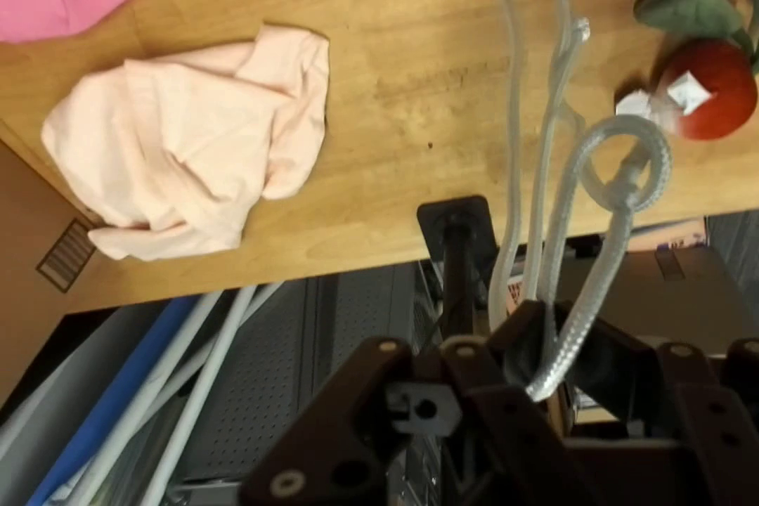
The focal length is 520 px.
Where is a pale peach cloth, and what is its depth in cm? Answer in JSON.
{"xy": [182, 144], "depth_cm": 43.9}
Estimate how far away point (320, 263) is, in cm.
61.3
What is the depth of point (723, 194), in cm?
53.9
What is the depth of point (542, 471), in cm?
7.9
